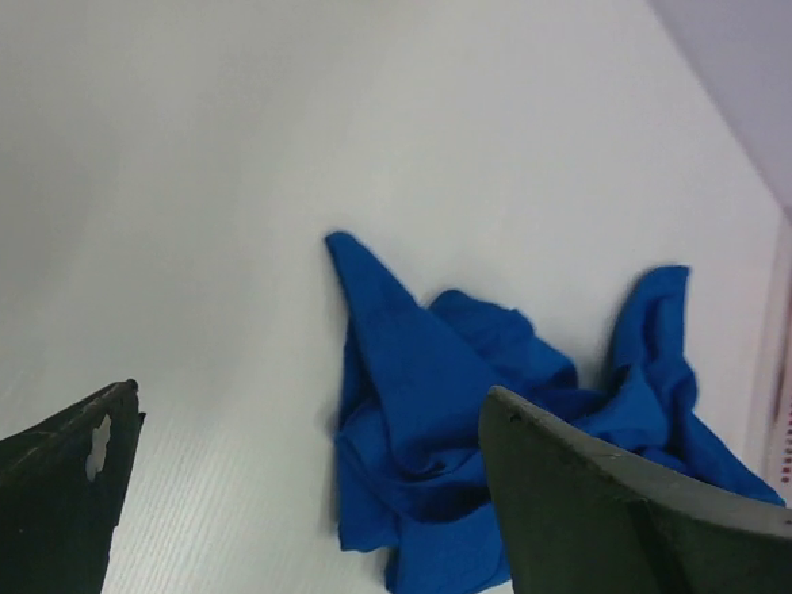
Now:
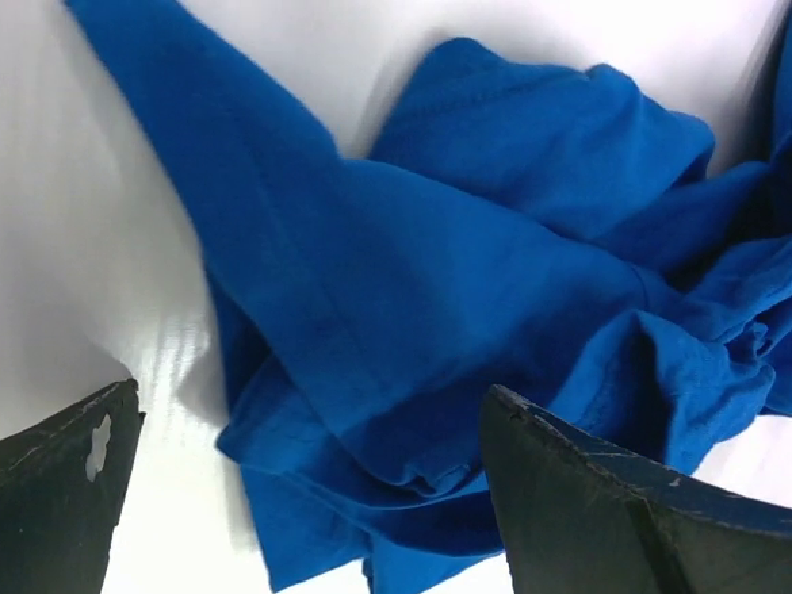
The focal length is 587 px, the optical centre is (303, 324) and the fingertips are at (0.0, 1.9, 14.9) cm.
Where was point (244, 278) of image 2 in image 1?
[371, 345]
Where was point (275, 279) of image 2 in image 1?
[384, 350]
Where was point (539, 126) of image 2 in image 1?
[488, 321]
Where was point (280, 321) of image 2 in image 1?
[382, 373]
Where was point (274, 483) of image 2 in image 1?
[355, 479]
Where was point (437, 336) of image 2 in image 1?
[447, 400]
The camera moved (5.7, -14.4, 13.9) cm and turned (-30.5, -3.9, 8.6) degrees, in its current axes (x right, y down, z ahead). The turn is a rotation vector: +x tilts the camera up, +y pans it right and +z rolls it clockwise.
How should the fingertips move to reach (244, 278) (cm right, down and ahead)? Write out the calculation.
Match in image 1: (371, 345)
Lens distortion: small
Corrected for the turn = (371, 345) rotated by (30.5, 3.9, -8.6) degrees = (402, -11)
Disparity in y = -11 - 278 = -289 px
Pixels from centre = -11 - 324 = -335 px
Depth = (focal length × move down - pixels from centre × move ahead) / disparity = (587 × (-14.4) - (-335) × 13.9) / (-289) = (-8452.8 - (-4656.5)) / (-289) = -3796.3 / (-289) = 13.1 cm
Right of the camera = (x - centre x) × depth / focal length = (244 - 303) × 13.1 / 587 = -1.3 cm
Down from the camera = (y - centre y) × depth / focal length = (278 - 324) × 13.1 / 587 = -1.0 cm
Offset = (right, down, depth) - fingertips = (-1.3, -1.0, 13.1) - (0.0, 1.9, 14.9) = (-1.3, -2.9, -1.8) cm
Would closing now pinch that exact spot? no
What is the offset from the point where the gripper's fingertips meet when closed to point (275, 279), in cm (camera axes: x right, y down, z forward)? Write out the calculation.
Match in image 1: (384, 350)
Lens distortion: small
Corrected for the turn = (384, 350) rotated by (30.5, 3.9, -8.6) degrees = (417, -7)
Disparity in y = -7 - 279 = -286 px
Pixels from centre = -7 - 324 = -331 px
Depth = (focal length × move down - pixels from centre × move ahead) / disparity = (587 × (-14.4) - (-331) × 13.9) / (-286) = (-8452.8 - (-4600.9)) / (-286) = -3851.9 / (-286) = 13.5 cm
Right of the camera = (x - centre x) × depth / focal length = (275 - 303) × 13.5 / 587 = -0.6 cm
Down from the camera = (y - centre y) × depth / focal length = (279 - 324) × 13.5 / 587 = -1.0 cm
Offset = (right, down, depth) - fingertips = (-0.6, -1.0, 13.5) - (0.0, 1.9, 14.9) = (-0.6, -2.9, -1.4) cm
Would closing now pinch that exact spot? no
